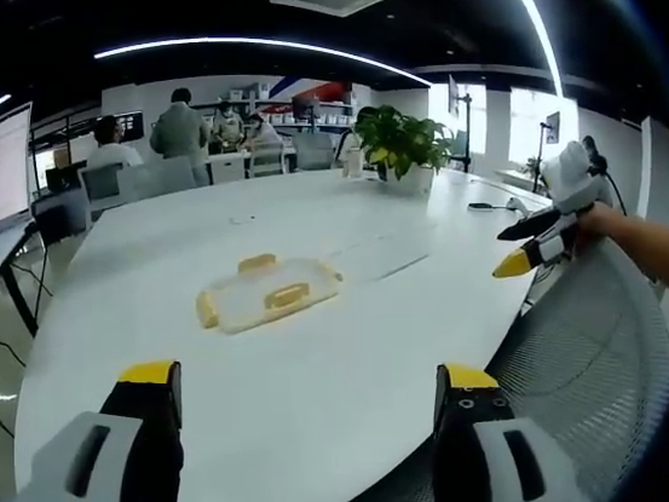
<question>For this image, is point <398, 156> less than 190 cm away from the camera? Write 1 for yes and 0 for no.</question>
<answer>1</answer>
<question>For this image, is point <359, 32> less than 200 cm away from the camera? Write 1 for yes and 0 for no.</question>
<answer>0</answer>
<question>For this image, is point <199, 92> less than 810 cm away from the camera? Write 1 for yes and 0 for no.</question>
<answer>1</answer>
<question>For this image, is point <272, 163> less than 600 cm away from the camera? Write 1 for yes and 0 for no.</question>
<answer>1</answer>
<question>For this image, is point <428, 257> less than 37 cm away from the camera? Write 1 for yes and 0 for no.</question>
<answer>0</answer>
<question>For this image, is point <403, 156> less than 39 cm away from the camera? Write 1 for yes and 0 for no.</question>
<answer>0</answer>
